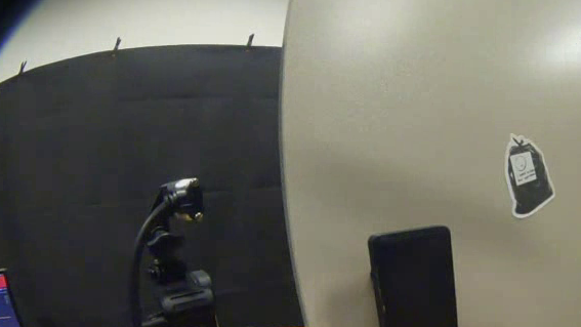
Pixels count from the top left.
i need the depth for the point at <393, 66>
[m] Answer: ~0.134m
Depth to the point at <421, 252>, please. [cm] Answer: ~9.8cm
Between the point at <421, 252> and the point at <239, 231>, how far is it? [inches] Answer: ~22.7in
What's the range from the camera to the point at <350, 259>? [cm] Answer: ~11.1cm
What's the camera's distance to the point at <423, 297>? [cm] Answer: ~9.5cm
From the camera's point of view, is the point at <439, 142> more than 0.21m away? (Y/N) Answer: N
